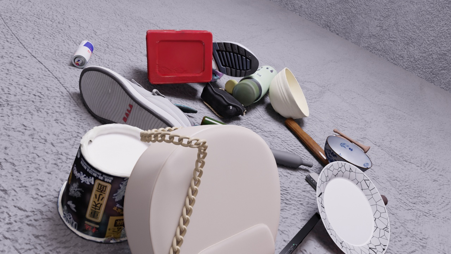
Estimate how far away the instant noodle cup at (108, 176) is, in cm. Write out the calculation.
Edge pixels: (114, 124), (86, 239)
Real size parallel to the image plane ≈ 16.4 cm
Apparent size = √((114 - 86)² + (239 - 124)²) = 118 px
Focal length ≈ 320 px
Distance from the camera = focal length × real size / apparent size = 320 × 16.4 / 118 = 44.5 cm
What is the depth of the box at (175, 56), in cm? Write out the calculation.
Edge pixels: (147, 56), (212, 56)
Real size parallel to the image plane ≈ 15.9 cm
Apparent size = 212 - 147 = 65 px
Distance from the camera = focal length × real size / apparent size = 320 × 15.9 / 65 = 78.3 cm
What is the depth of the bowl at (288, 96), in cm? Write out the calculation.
Edge pixels: (282, 69), (306, 117)
Real size parallel to the image plane ≈ 15.2 cm
Apparent size = √((306 - 282)² + (117 - 69)²) = 54 px
Distance from the camera = focal length × real size / apparent size = 320 × 15.2 / 54 = 90.1 cm
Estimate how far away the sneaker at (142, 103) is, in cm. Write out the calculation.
Edge pixels: (79, 76), (192, 125)
Real size parallel to the image plane ≈ 24.4 cm
Apparent size = √((192 - 79)² + (125 - 76)²) = 123 px
Distance from the camera = focal length × real size / apparent size = 320 × 24.4 / 123 = 63.5 cm
